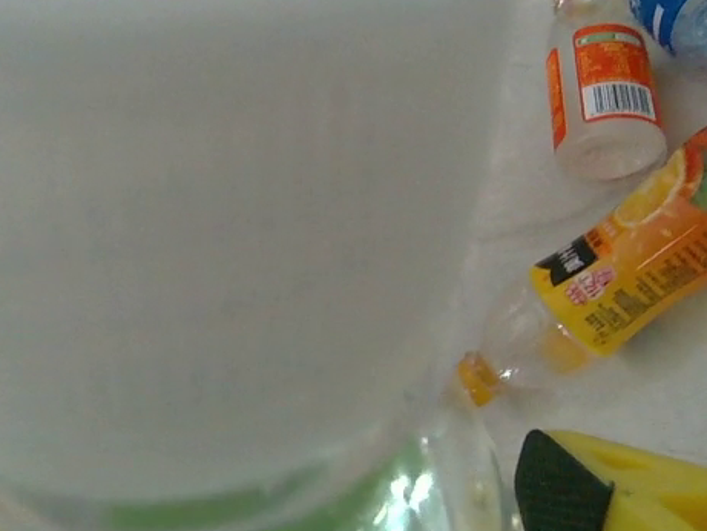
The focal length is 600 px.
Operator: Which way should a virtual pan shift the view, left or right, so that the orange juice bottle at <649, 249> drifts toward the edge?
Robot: left
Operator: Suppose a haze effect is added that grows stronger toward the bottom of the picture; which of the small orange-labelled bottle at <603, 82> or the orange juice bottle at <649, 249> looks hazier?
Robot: the orange juice bottle
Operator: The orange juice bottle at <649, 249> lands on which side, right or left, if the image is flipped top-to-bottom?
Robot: right
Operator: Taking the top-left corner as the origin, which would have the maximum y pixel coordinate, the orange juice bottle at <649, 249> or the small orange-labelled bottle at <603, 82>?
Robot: the orange juice bottle
